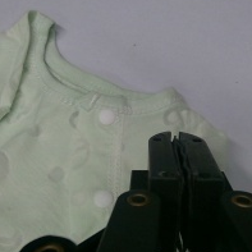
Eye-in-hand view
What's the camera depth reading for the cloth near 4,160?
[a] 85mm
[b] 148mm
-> [b] 148mm
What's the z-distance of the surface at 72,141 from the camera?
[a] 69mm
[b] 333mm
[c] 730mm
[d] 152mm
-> [d] 152mm
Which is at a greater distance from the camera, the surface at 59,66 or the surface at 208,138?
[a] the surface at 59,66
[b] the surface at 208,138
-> [a] the surface at 59,66
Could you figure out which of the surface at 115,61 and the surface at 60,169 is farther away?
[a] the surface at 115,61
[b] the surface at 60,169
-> [a] the surface at 115,61
